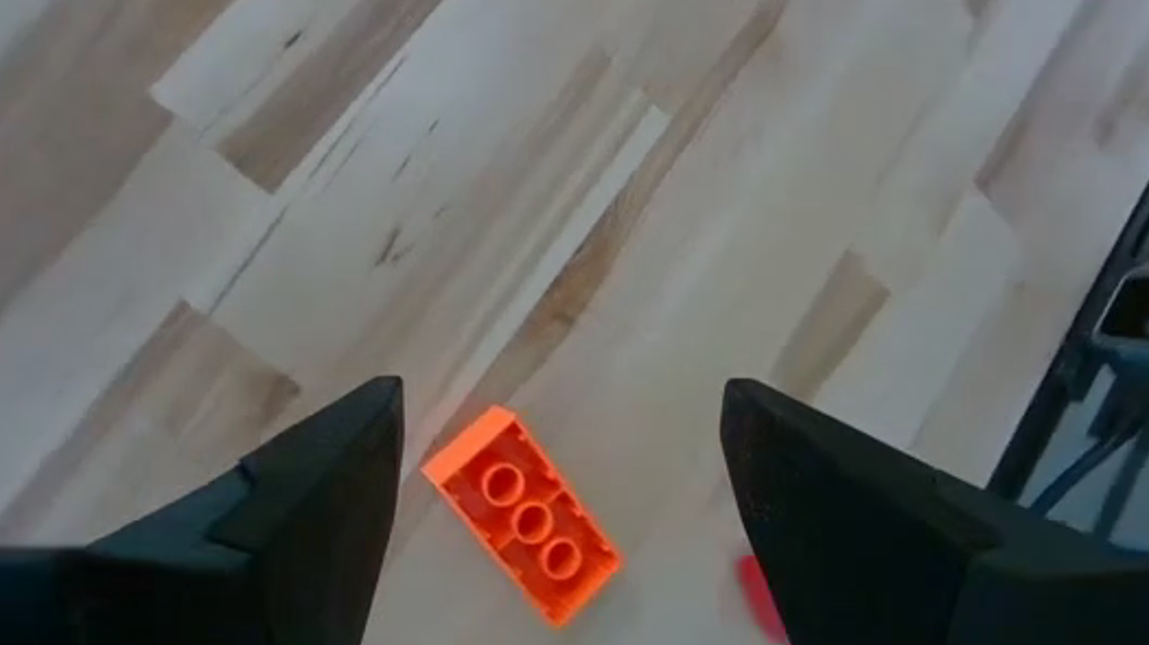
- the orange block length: 67 mm.
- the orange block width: 31 mm.
